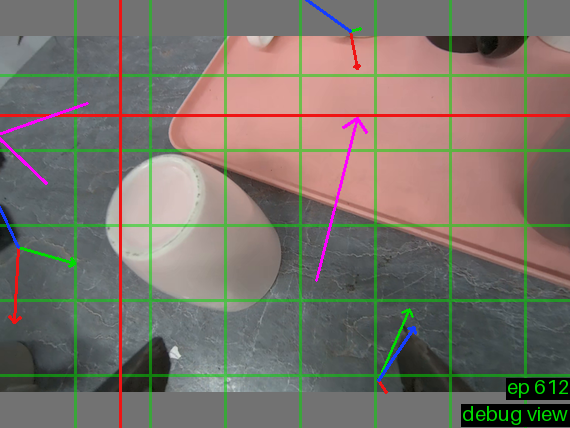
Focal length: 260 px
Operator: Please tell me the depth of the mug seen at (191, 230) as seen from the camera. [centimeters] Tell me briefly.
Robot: 11.7 cm.
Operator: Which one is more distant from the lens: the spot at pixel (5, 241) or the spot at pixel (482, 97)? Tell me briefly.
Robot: My answer is the spot at pixel (482, 97).
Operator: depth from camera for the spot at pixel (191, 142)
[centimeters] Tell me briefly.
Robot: Estimated at 26.9 cm.
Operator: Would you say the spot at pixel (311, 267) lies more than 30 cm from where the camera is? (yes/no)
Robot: No
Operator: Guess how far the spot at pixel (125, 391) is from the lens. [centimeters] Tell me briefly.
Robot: It's about 6.8 cm away.
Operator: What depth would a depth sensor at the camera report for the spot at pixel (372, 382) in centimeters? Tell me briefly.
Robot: Approximately 16.6 cm.
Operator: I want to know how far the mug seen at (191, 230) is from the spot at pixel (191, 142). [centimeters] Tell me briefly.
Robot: 18.0 cm
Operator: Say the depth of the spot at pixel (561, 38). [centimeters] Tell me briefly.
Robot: 21.0 cm from the camera.
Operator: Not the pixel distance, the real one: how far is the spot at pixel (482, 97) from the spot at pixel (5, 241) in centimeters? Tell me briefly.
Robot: The distance is about 31.5 cm.
